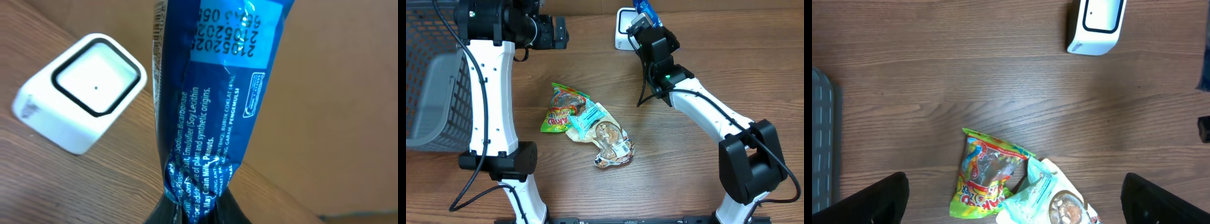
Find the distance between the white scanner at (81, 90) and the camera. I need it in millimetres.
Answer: 224 mm
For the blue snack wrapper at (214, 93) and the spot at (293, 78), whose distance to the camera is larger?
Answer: The spot at (293, 78)
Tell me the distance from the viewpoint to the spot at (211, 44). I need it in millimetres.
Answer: 59 mm
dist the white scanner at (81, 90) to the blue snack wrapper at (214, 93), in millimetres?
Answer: 211 mm
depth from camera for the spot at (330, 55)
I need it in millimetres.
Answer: 285 mm
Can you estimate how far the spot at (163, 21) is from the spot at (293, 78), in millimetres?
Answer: 306 mm
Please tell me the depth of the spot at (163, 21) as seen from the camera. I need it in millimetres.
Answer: 65 mm
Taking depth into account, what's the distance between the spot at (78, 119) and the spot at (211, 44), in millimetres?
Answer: 207 mm
